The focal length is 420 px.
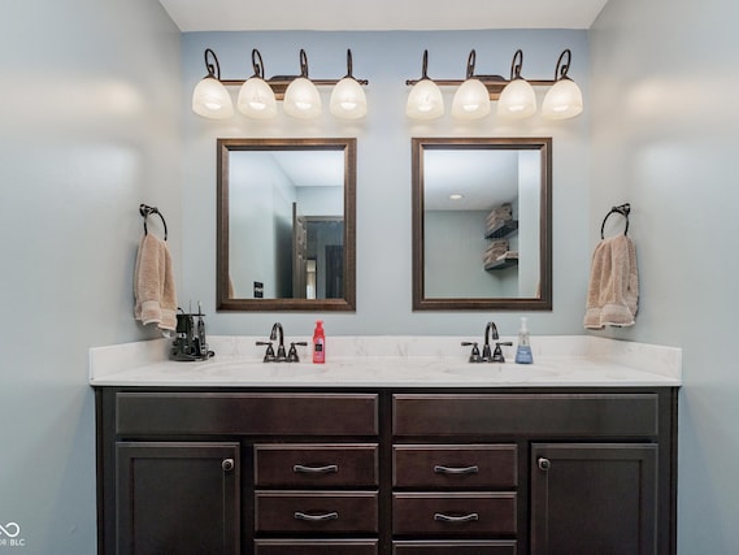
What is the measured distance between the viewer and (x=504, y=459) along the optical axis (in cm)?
141

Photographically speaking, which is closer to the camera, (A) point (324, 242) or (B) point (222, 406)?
(B) point (222, 406)

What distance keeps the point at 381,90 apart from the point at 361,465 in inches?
65.2

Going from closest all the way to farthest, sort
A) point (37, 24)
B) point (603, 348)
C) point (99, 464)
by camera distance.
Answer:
point (37, 24) → point (99, 464) → point (603, 348)

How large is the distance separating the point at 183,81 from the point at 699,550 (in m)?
2.78

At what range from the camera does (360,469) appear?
1438mm

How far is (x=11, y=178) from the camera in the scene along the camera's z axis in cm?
114

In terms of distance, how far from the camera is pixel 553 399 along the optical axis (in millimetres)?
1402

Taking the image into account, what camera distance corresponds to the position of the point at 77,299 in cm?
139

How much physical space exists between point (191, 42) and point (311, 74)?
23.8 inches

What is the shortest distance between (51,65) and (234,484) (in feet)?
4.69

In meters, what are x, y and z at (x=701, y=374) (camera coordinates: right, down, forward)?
(1.05, 0.31, 1.26)

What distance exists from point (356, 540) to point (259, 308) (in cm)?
107

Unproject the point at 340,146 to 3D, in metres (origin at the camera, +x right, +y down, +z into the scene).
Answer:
(-0.13, -0.63, 2.01)

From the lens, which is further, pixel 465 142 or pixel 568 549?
pixel 465 142

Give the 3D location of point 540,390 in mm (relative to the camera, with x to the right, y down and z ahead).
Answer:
(591, 389, 1406)

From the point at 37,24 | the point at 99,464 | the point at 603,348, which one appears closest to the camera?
the point at 37,24

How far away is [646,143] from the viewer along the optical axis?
153 cm

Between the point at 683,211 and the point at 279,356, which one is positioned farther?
the point at 279,356

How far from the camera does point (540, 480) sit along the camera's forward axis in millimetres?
1393

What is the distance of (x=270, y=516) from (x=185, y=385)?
54 cm

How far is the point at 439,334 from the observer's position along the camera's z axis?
1.97 meters

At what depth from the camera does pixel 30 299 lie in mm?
1207
